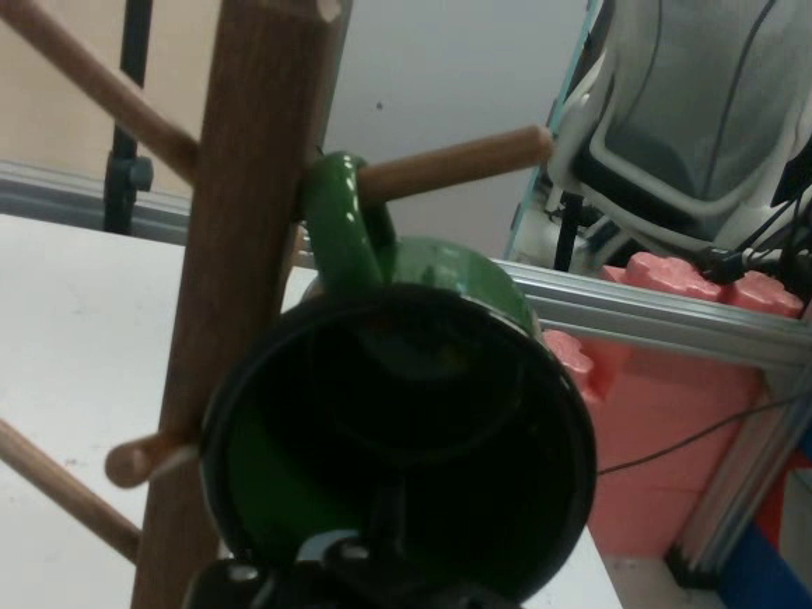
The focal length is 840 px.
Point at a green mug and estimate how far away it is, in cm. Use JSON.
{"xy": [415, 377], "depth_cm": 26.8}
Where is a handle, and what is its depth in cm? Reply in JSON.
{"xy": [350, 237], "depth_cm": 18.9}
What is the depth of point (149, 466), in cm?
17.0
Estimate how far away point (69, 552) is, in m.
0.44
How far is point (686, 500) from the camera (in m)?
1.42
